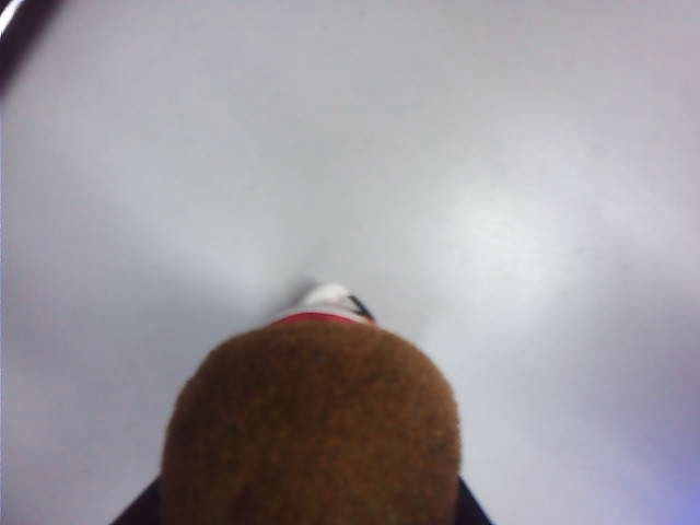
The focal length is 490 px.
Query: how far away is the spot at pixel (x=362, y=296) from the camera in this shot
Give it in cm. Answer in a sentence.
Result: That's 17.7cm.
Query: need distance the spot at pixel (x=621, y=222) to the spot at pixel (x=362, y=296)
Give it in cm. Tell me briefly.
Result: 9.8cm or so.
Query: Less than 40cm between the lens and the spot at pixel (x=533, y=76)? (yes/no)
Result: yes
Query: What distance is the spot at pixel (x=24, y=195) from the camera at? Give it in cm. Answer in a sentence.
Result: It's 17.3cm away.
